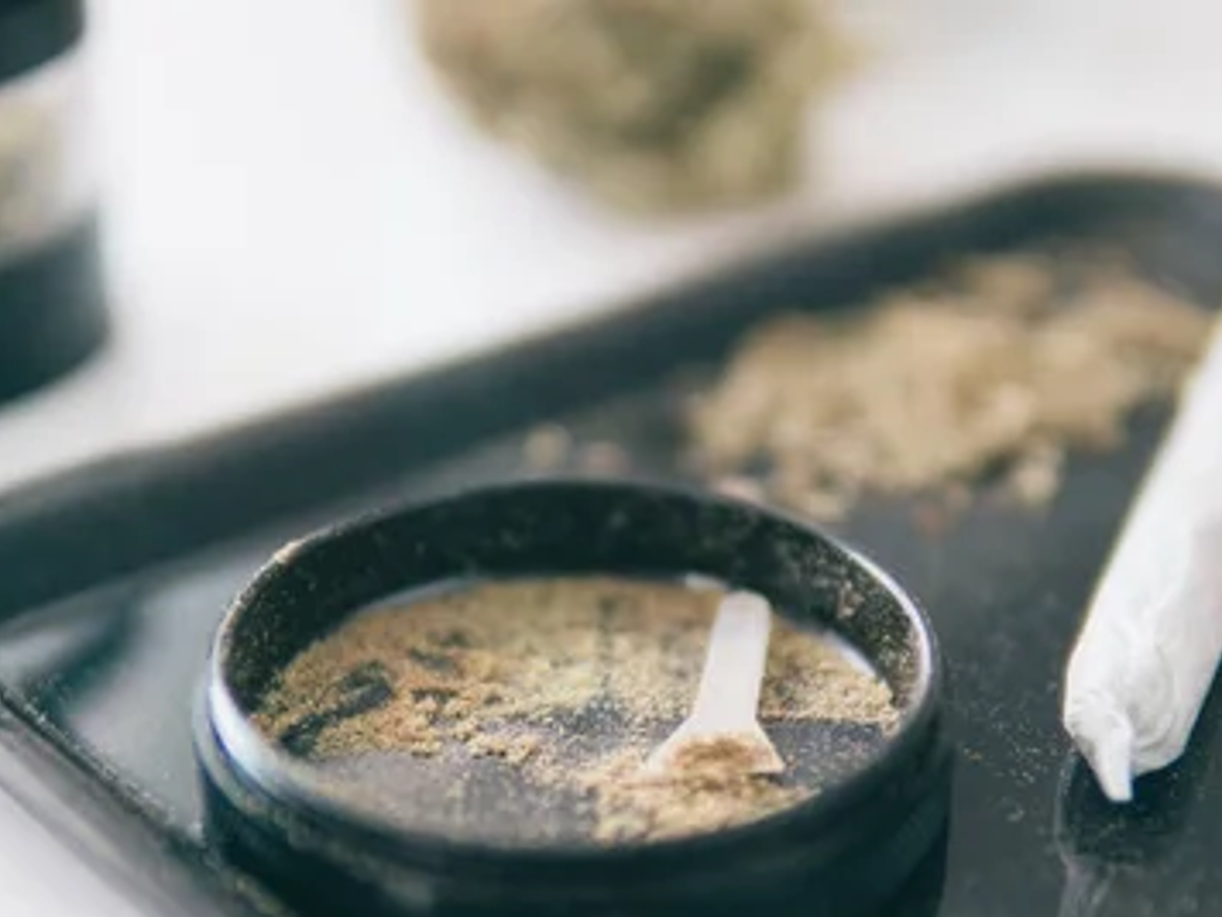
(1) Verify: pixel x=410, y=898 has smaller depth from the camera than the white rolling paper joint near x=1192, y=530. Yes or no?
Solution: Yes.
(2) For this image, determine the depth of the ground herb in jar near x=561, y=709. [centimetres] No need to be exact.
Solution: Approx. 28 centimetres.
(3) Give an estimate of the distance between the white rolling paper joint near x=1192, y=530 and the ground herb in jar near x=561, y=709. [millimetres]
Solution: Approx. 57 millimetres.
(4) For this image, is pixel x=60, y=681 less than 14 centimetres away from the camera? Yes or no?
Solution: No.
